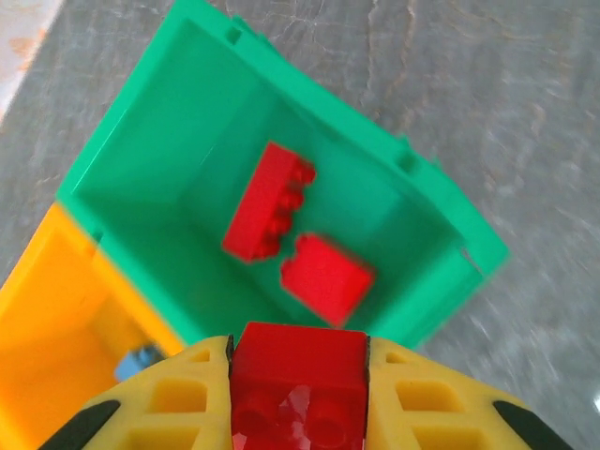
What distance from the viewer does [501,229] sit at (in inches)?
7.54

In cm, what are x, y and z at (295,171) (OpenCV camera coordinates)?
(-0.4, -2.7, 19.5)

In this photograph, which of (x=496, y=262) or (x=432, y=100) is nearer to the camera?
(x=496, y=262)

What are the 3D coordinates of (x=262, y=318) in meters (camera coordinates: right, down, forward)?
(-0.023, 0.053, 0.201)

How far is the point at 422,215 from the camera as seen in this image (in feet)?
0.66

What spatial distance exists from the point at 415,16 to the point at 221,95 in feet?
0.39

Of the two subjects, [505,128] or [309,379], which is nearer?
[309,379]

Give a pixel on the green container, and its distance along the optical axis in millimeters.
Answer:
(141, 187), 210 millimeters

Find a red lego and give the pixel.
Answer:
[298, 361]

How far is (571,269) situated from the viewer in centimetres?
18.2

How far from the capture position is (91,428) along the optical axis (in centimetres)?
5.5

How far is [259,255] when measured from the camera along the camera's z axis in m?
0.20

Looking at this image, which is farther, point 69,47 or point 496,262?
point 69,47

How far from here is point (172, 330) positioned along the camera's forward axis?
0.16 m

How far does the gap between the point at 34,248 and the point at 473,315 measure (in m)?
0.23

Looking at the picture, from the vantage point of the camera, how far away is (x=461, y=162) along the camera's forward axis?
0.647 ft

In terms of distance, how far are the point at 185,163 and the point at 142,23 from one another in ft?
0.40

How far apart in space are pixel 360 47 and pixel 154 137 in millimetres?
128

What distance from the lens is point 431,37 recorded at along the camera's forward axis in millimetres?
202
